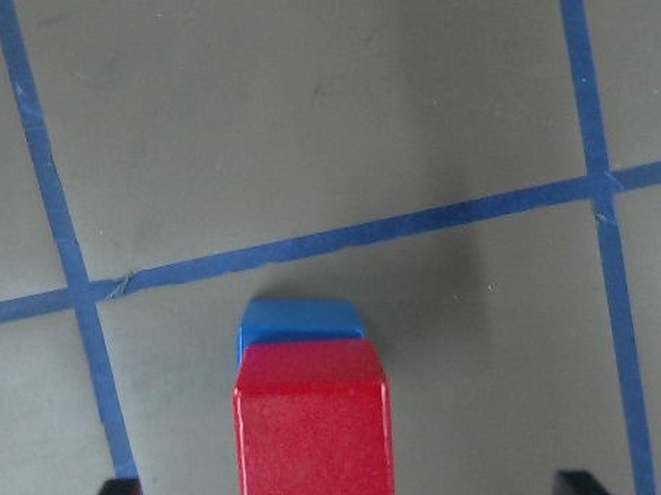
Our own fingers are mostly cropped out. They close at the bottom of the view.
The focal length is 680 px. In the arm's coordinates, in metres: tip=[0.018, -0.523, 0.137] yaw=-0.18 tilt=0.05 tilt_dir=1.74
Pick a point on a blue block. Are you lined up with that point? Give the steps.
Blue block: pixel (271, 319)
Where the gripper would land: (333, 418)
Error right in the image ~ -0.022 m
Error up in the image ~ 0.021 m
Image right, in the arm's axes = (cos(yaw), sin(yaw)) = (cos(-0.18), sin(-0.18)) = (0.984, -0.179)
Image up, in the arm's axes = (-sin(yaw), cos(yaw)) = (0.179, 0.984)
Move = error right * image right + error up * image up = -0.022 * (0.984, -0.179) + 0.021 * (0.179, 0.984) = (-0.018, 0.025) m
Goal = tip + move = (0.018, -0.523) + (-0.018, 0.025) = (0.000, -0.498) m
Length of the move = sqrt((-0.018)**2 + 0.025**2) = 0.031 m
Lined up (within 0.02 m)? 0.031 >= 0.02, so no
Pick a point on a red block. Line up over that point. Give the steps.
Red block: pixel (313, 434)
Where the gripper would land: (333, 418)
Error right in the image ~ -0.006 m
Error up in the image ~ -0.006 m
Image right, in the arm's axes = (cos(yaw), sin(yaw)) = (cos(-0.18), sin(-0.18)) = (0.984, -0.179)
Image up, in the arm's axes = (-sin(yaw), cos(yaw)) = (0.179, 0.984)
Move = error right * image right + error up * image up = -0.006 * (0.984, -0.179) + (-0.006) * (0.179, 0.984) = (-0.007, -0.005) m
Goal = tip + move = (0.018, -0.523) + (-0.007, -0.005) = (0.011, -0.528) m
Length of the move = sqrt((-0.007)**2 + (-0.005)**2) = 0.009 m
Lined up already (within 0.02 m)? 0.009 < 0.02, so yes
